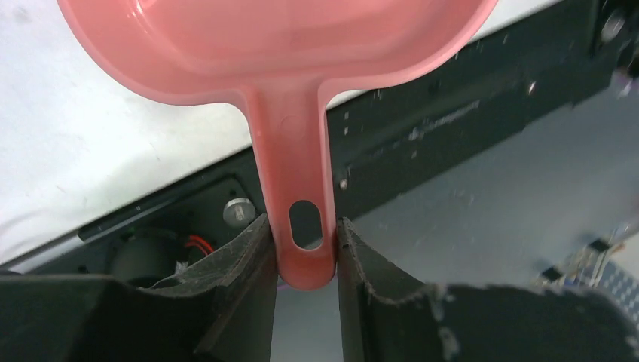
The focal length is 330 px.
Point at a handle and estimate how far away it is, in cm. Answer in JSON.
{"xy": [287, 113], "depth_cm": 10.6}
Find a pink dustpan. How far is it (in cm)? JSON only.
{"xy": [264, 56], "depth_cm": 12.4}
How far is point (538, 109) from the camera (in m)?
0.388
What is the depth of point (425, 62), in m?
0.097
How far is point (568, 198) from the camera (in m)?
0.522
